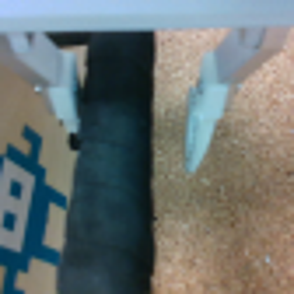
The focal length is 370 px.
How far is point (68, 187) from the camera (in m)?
0.231
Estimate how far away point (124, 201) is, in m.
0.120
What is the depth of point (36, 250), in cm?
19.5
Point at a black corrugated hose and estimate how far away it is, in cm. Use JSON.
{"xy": [110, 246], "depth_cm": 11.2}
